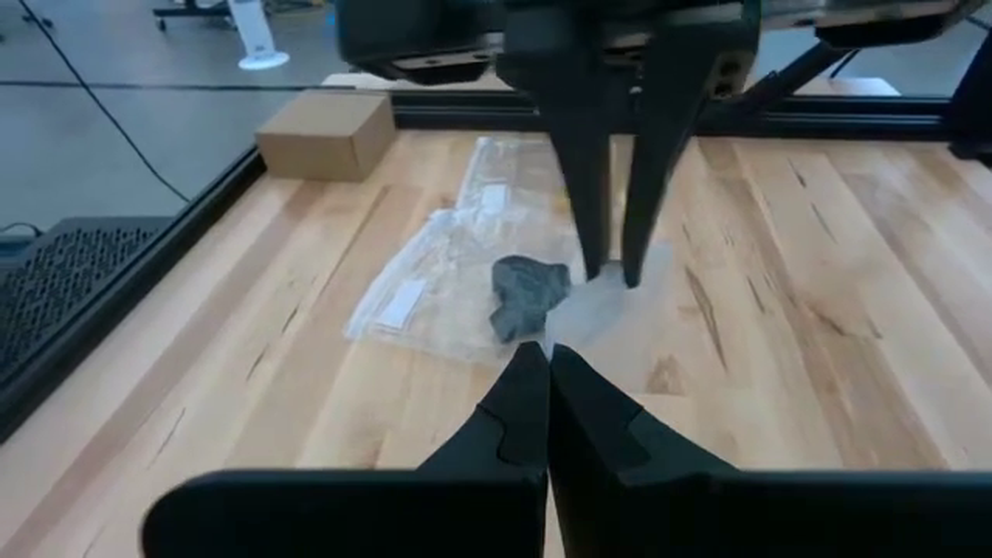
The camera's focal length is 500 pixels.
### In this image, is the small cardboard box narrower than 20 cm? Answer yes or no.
Yes

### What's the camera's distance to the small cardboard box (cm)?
48.3

